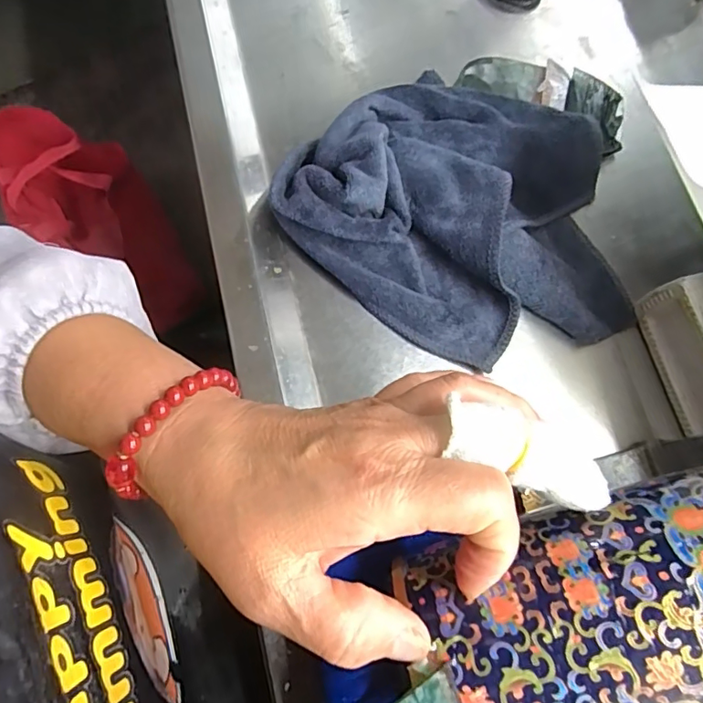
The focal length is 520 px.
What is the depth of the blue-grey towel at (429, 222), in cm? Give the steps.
Edge pixels: (269, 192), (596, 192)
Real span ~ 20.7 cm
Span in pixels = 596 - 269 = 327 px
Distance = focal length * real span / span in pixels = 520 * 20.7 / 327 = 32.9 cm
